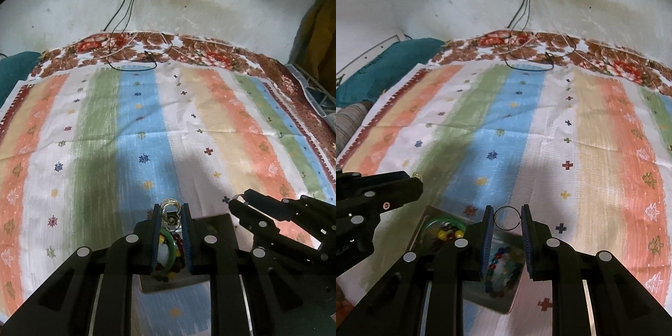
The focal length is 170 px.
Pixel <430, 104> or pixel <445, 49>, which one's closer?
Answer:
Pixel <430, 104>, by the look of it.
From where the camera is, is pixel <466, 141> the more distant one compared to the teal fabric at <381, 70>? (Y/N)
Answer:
N
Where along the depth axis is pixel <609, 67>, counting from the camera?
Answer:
Roughly 53.1 cm from the viewpoint.
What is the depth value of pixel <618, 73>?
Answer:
Approximately 51.6 cm.
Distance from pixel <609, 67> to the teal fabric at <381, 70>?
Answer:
Somewhere around 103.2 cm.
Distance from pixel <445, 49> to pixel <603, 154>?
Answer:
About 94.6 cm, straight-line.
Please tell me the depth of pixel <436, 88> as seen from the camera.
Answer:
I'd say 52.8 cm.
